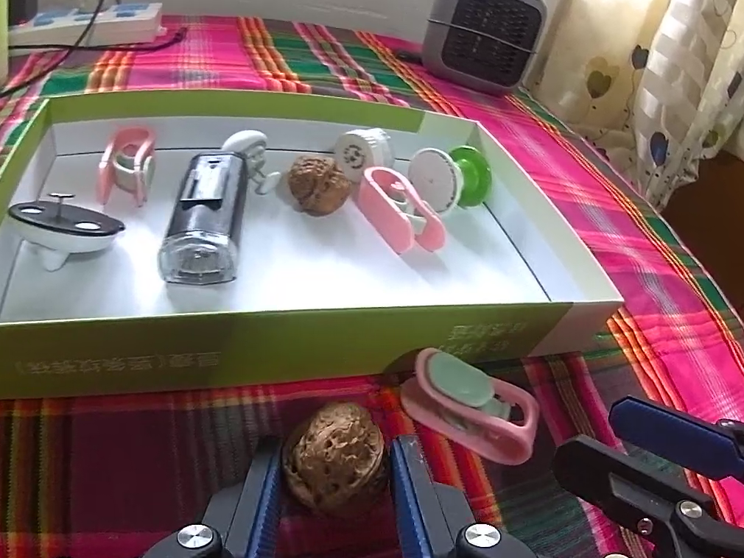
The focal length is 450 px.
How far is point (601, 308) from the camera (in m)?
0.16
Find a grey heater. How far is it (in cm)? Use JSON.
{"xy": [485, 28], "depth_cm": 35.8}
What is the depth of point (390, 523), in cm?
12.5
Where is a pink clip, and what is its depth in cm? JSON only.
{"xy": [387, 191], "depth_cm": 20.9}
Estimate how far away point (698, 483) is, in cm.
15.9
